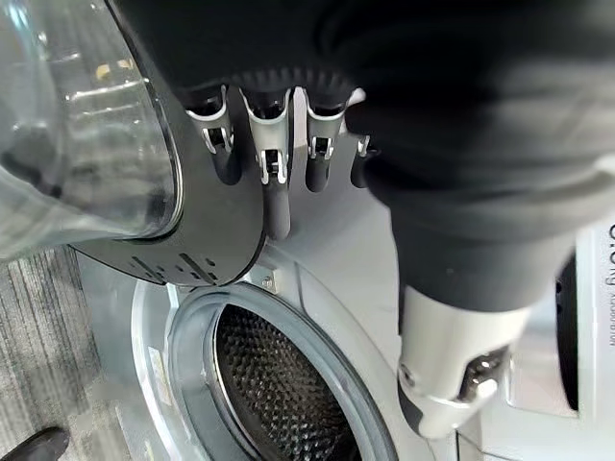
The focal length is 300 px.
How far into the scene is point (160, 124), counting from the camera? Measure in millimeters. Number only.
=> 201
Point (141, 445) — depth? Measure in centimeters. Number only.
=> 61.4
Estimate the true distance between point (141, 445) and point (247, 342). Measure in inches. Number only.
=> 15.0
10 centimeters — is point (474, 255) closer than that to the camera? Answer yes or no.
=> Yes.
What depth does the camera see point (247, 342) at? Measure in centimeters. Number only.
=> 47.5
